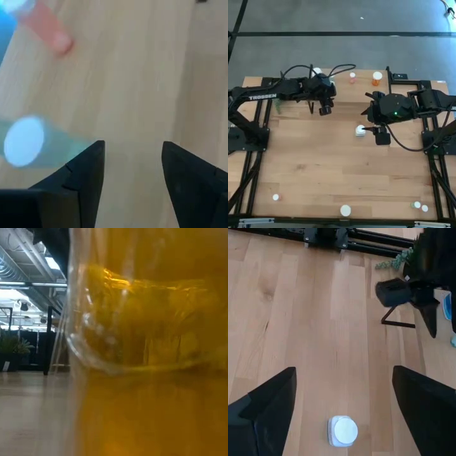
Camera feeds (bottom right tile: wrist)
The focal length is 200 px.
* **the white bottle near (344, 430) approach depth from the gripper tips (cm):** 15.6
